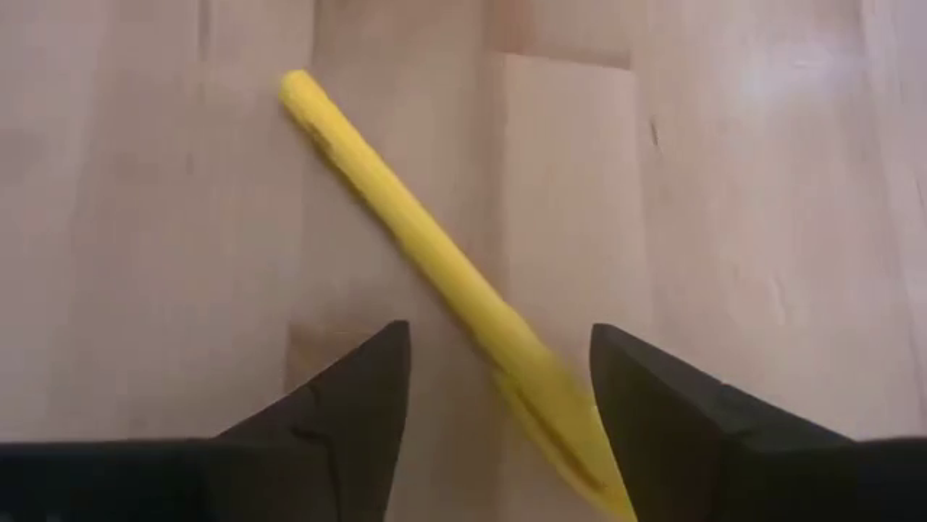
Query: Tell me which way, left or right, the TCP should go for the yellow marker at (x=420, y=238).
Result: Left
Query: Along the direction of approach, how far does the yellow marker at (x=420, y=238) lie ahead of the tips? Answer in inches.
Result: 0.4 inches
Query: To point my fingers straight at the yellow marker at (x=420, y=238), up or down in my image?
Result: Up
